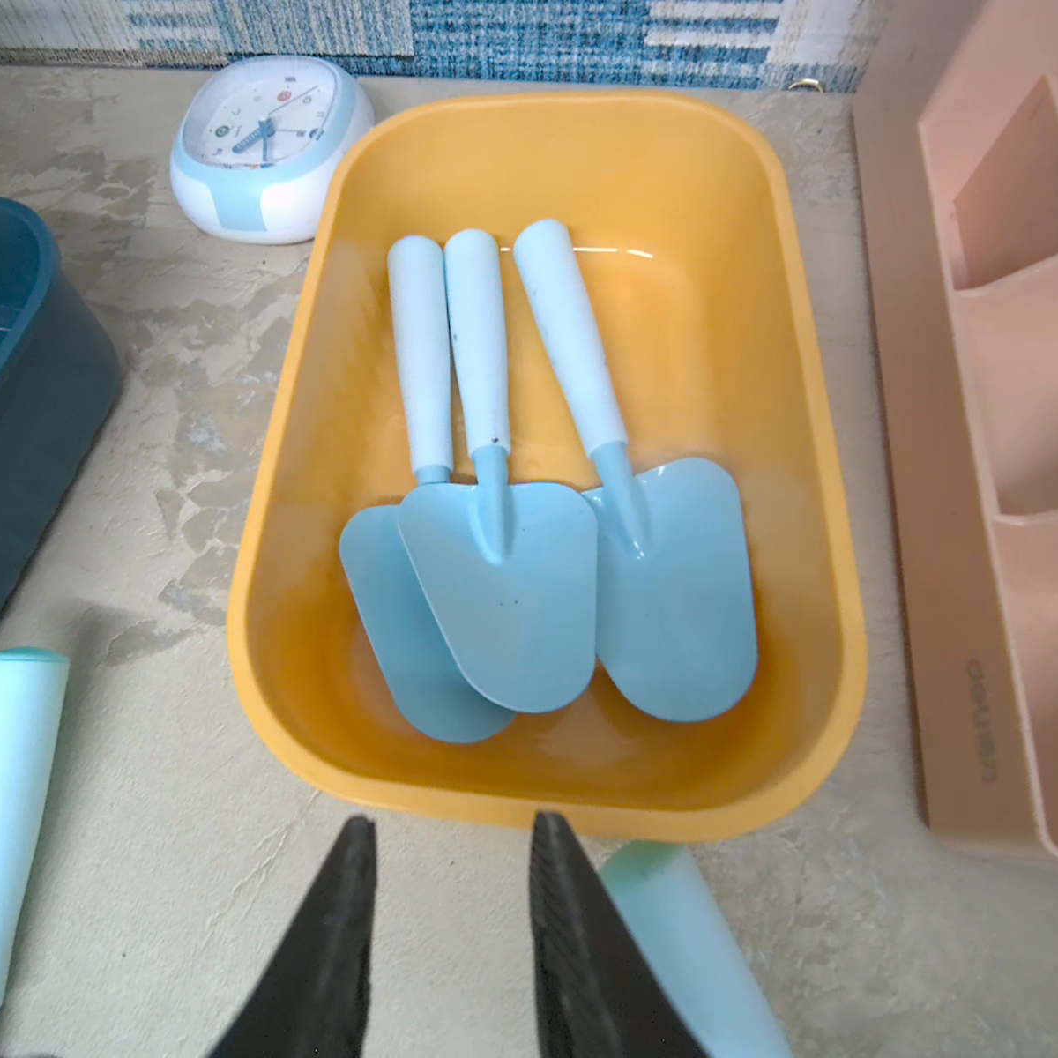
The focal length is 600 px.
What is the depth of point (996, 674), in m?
0.162
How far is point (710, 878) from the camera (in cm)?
18.6
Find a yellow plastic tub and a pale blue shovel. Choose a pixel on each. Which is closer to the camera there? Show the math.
Yellow plastic tub: pixel (651, 170), depth ≈ 25.1 cm
Pale blue shovel: pixel (674, 604), depth ≈ 19.7 cm
Compare the depths: 19.7 < 25.1
Answer: pale blue shovel
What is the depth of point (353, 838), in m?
0.087
